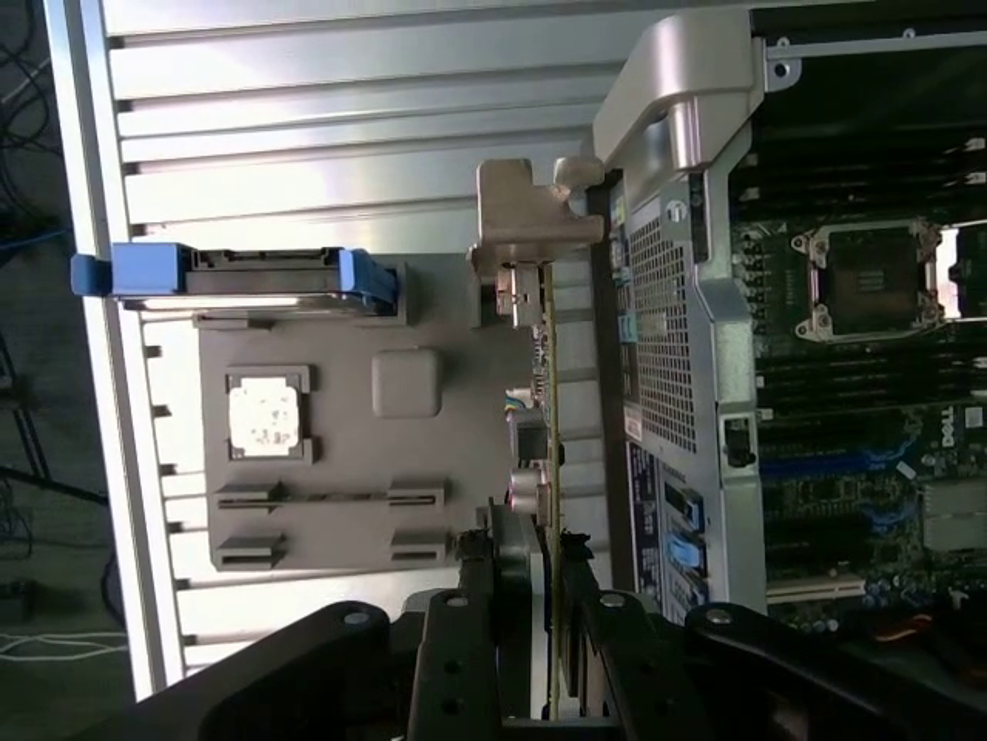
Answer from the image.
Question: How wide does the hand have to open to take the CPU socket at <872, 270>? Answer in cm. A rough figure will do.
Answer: 8

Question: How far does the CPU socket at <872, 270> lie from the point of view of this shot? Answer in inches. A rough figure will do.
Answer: 15

